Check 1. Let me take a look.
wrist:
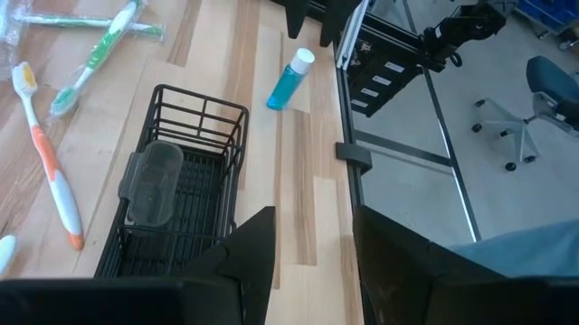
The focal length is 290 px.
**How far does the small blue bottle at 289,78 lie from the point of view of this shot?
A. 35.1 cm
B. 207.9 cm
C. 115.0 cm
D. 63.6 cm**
A

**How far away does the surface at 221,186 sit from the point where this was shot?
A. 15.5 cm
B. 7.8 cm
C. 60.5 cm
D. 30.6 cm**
D

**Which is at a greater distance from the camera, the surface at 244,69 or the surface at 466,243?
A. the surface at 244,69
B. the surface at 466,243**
B

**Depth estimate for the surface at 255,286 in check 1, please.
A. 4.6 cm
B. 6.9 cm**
B

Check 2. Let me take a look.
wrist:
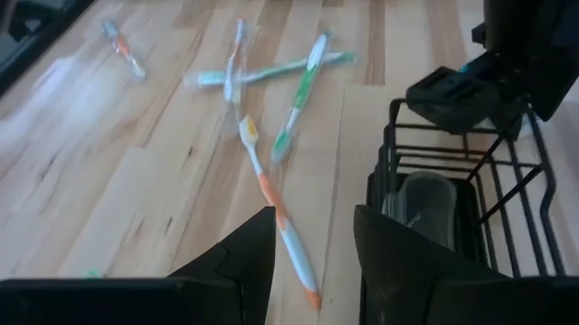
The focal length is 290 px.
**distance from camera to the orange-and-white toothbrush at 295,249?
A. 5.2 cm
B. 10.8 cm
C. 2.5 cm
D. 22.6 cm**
D

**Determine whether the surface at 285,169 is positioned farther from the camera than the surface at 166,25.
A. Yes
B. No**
B

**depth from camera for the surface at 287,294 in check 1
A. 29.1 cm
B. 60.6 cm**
A

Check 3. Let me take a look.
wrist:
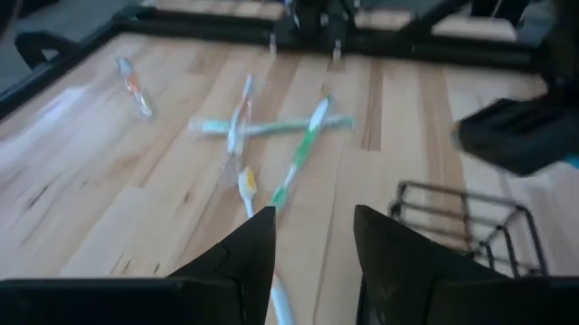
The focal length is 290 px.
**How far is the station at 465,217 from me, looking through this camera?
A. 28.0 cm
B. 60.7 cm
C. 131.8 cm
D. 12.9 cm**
A

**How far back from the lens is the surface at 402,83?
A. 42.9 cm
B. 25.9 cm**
A

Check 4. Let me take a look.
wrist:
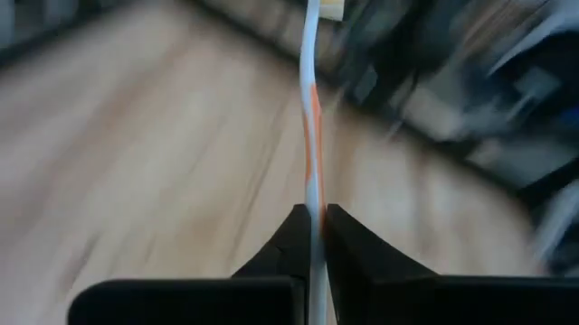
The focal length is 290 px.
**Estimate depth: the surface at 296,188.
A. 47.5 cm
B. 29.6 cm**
B

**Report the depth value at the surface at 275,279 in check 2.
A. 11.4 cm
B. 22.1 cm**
B

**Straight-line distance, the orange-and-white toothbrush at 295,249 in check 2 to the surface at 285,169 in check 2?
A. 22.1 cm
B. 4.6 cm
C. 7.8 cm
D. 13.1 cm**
C

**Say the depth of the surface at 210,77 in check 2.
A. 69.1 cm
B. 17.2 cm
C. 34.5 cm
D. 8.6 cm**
C

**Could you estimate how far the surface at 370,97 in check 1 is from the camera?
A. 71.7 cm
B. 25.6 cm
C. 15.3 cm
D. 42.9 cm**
A

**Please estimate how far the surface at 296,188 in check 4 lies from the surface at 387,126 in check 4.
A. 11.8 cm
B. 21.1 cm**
B

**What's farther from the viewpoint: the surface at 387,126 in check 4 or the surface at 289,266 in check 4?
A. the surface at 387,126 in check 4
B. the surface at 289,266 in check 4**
A

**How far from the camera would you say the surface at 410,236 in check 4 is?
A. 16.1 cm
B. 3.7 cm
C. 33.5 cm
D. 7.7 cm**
C

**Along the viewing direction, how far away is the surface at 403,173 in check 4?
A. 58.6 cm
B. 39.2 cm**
B

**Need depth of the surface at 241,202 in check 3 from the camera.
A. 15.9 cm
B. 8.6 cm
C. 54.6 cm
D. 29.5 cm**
D

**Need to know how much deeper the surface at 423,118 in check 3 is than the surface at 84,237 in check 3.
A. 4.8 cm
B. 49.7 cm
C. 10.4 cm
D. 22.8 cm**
C

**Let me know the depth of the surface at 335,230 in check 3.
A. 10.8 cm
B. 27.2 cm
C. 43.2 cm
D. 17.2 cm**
B

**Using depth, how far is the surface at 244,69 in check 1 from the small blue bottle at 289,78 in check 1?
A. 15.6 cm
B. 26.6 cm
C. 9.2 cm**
C

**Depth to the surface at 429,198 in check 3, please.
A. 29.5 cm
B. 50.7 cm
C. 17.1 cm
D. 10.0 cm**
A

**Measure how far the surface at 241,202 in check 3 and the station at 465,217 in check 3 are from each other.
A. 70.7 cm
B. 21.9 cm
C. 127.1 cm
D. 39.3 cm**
B

